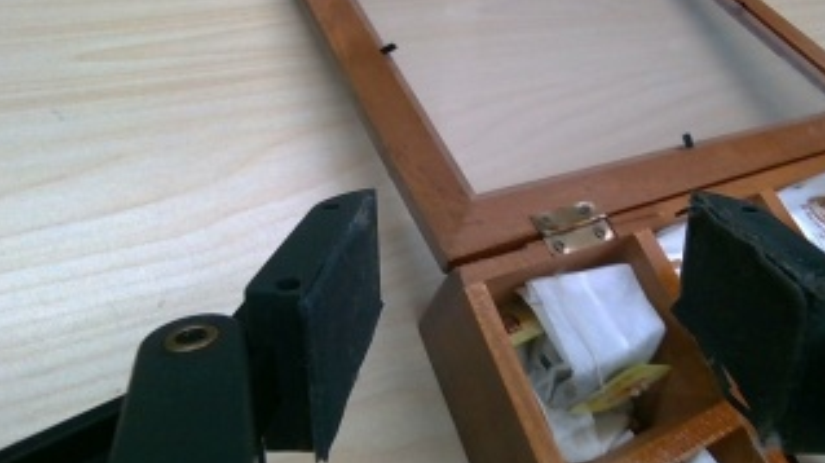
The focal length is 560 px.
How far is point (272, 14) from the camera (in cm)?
25.0
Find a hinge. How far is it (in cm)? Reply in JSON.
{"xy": [572, 226], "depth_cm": 17.6}
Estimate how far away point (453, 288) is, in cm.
15.9
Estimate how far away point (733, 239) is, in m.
0.087
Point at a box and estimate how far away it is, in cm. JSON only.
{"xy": [583, 81], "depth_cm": 29.0}
